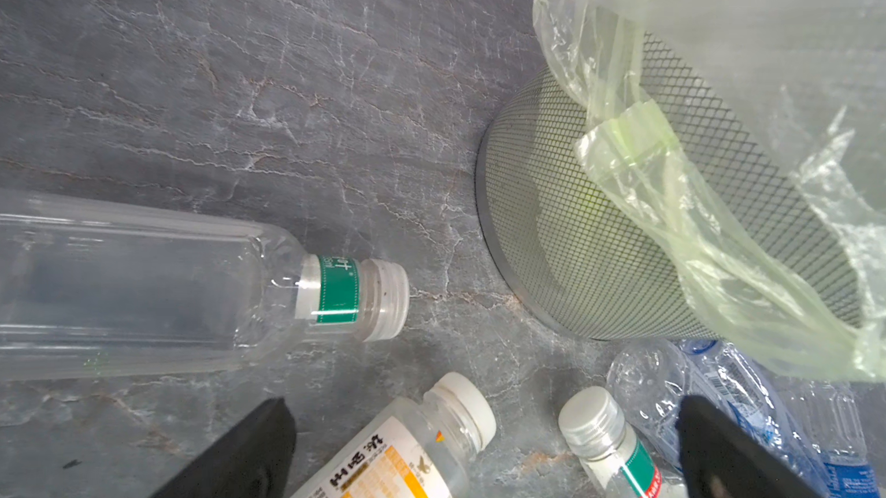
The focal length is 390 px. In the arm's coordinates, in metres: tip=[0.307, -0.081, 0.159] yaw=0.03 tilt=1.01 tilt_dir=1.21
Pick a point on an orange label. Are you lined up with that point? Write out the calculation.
Orange label: at (389, 478)
Spot straight below the gripper: (326, 408)
Gap right in the image ~ 0.018 m
Gap up in the image ~ -0.025 m
Image right, in the arm's axes = (cos(yaw), sin(yaw)) = (cos(0.03), sin(0.03)) = (1.000, 0.030)
Image up, in the arm's axes = (-sin(yaw), cos(yaw)) = (-0.030, 1.000)
Move = gap right * image right + gap up * image up = 0.018 * (1.000, 0.030) + (-0.025) * (-0.030, 1.000) = (0.019, -0.024) m
Target = tip + move = (0.307, -0.081) + (0.019, -0.024) = (0.326, -0.105) m
Distance to move = sqrt(0.019**2 + (-0.024)**2) = 0.031 m
Lined up (within 0.02 m)? 0.031 >= 0.02, so no
